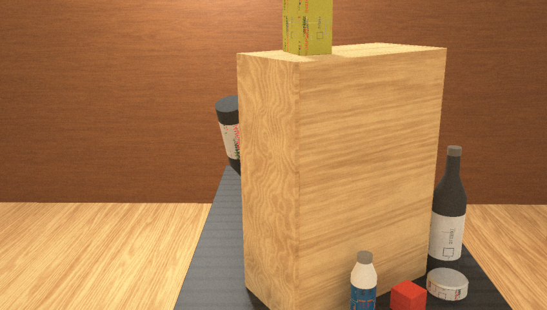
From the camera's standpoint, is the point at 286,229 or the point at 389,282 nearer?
the point at 286,229

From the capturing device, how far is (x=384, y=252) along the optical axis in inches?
39.28

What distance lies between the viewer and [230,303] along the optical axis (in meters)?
1.00

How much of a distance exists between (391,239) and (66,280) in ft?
7.24

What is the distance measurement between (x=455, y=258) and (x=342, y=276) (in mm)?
317

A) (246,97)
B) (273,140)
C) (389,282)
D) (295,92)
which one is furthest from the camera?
(389,282)

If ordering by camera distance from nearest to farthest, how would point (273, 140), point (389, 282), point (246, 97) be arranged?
point (273, 140) < point (246, 97) < point (389, 282)

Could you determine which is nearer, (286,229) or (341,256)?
(286,229)

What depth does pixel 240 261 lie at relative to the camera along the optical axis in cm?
116.9

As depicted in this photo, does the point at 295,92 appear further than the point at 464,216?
No

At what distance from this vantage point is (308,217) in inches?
33.50

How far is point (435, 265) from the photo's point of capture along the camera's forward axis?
1100 mm

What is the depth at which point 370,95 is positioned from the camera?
33.92 inches

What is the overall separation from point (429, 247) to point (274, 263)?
40.3 cm

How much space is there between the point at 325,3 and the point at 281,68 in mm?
155

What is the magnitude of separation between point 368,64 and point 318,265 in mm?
386

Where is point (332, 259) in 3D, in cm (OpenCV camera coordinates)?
(11.5, 20.3, 91.4)

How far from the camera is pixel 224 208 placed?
4.839 ft

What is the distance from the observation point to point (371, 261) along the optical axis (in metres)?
0.89

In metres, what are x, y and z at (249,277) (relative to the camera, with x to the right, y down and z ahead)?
(-0.052, 0.270, 1.040)

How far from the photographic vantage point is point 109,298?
96.56 inches

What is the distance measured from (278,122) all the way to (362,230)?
0.29 metres

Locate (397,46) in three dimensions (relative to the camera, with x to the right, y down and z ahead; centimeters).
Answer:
(26.2, -22.9, 99.8)
